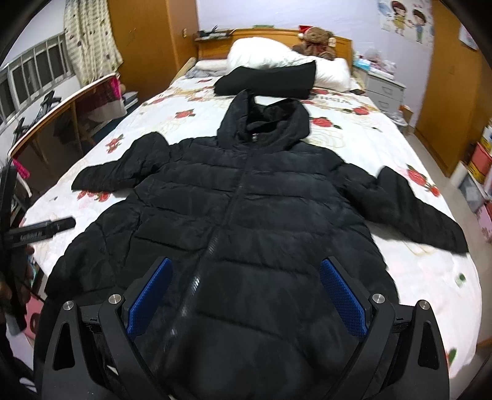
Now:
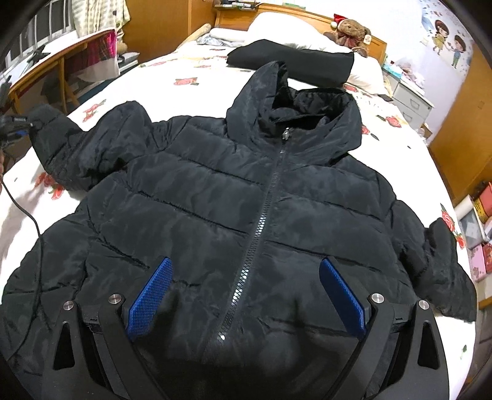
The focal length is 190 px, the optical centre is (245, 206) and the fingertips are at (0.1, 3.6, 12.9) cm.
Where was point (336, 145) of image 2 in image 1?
[288, 137]
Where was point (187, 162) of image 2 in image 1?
[195, 163]
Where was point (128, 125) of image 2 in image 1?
[155, 146]
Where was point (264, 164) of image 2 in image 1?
[242, 158]
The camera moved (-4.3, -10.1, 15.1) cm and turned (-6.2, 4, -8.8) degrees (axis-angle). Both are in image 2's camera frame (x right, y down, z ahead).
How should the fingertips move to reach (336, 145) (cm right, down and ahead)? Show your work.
Match in image 1: (288, 137)
Lens distortion: too large to triangulate
Depth by eye ≈ 27.4 cm
Right of the camera ≈ 15.0 cm
Down from the camera ≈ -10.1 cm
From the fingertips = (right, down, depth) - fingertips = (15.0, -10.1, 27.4) - (0.1, 3.6, 12.9) = (14.9, -13.7, 14.5) cm
Between the fingers? no
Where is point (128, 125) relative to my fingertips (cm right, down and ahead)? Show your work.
Match in image 1: (155, 146)
Lens distortion: too large to triangulate
Depth by eye ≈ 22.5 cm
Right of the camera ≈ -17.4 cm
Down from the camera ≈ -12.2 cm
From the fingertips = (right, down, depth) - fingertips = (-17.4, -12.2, 22.5) - (0.1, 3.6, 12.9) = (-17.5, -15.8, 9.6) cm
Between the fingers? no
